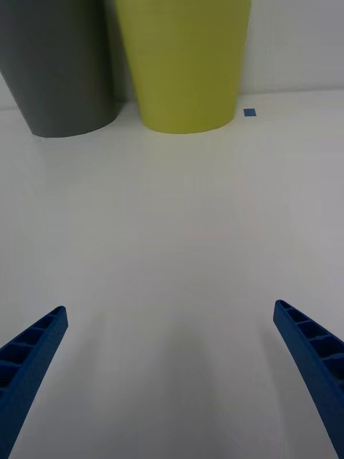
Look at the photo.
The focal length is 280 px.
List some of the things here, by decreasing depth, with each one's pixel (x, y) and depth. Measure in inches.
- small blue square: [251, 112], 18.6 in
- dark gray bucket: [55, 64], 15.1 in
- yellow bucket: [185, 57], 13.8 in

